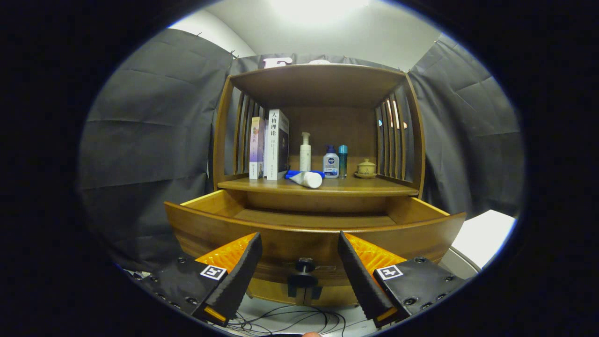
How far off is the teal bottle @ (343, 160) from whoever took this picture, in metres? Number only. 0.571
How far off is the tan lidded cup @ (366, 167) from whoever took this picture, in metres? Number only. 0.549
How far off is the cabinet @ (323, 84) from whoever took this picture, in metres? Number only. 0.444
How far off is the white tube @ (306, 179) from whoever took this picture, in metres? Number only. 0.348
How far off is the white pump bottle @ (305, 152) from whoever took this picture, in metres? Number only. 0.579
